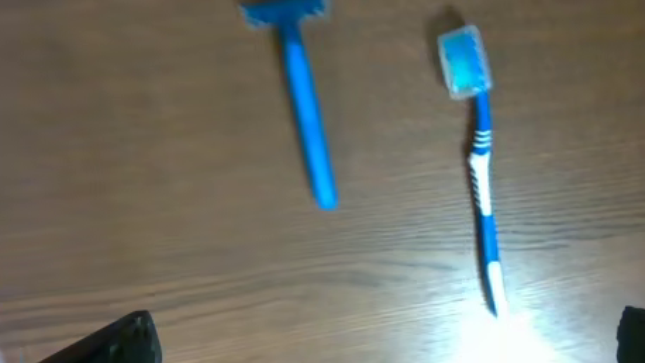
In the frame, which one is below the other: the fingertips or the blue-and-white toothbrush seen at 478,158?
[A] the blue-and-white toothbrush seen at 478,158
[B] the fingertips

B

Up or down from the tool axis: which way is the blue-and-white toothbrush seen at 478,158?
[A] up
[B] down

B

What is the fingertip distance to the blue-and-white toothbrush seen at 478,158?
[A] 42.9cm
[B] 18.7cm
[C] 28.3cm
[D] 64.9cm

B

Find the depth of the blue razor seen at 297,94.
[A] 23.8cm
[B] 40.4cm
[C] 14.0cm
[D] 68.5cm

A

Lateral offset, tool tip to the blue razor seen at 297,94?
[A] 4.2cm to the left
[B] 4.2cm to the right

A

